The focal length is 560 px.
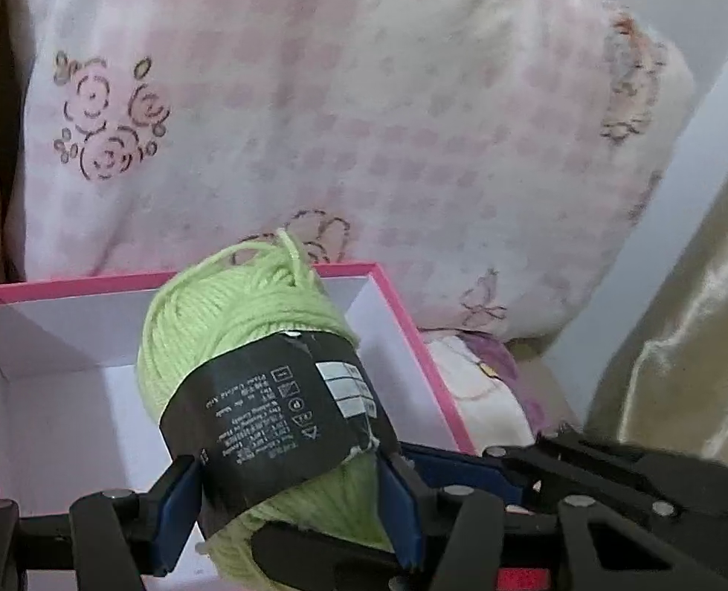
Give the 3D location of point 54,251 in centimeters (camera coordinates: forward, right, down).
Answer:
(29.0, -17.8, -2.9)

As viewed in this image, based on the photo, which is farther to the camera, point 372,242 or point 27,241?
point 372,242

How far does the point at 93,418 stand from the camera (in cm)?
33.0

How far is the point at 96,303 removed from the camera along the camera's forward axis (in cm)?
29.7

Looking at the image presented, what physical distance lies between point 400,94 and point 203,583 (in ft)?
1.037

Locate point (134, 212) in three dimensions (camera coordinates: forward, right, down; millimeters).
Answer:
(292, -126, -48)

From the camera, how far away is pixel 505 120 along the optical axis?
14.40 inches

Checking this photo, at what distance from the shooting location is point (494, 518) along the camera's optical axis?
3.51 inches

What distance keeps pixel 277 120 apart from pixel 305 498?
21.9cm

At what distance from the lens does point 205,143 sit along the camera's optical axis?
0.285 m

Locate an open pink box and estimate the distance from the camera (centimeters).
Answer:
(56,401), 32.5 centimeters

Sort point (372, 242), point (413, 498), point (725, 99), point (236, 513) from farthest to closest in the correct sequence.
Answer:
1. point (725, 99)
2. point (372, 242)
3. point (236, 513)
4. point (413, 498)

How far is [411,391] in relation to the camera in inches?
14.40

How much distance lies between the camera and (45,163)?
0.263 metres

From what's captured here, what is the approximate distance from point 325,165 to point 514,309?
265 millimetres

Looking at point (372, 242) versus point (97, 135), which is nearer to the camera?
point (97, 135)

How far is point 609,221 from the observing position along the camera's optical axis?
502 mm

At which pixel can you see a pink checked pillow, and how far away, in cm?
(316, 104), 30.0 cm

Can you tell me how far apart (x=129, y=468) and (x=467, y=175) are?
0.994ft
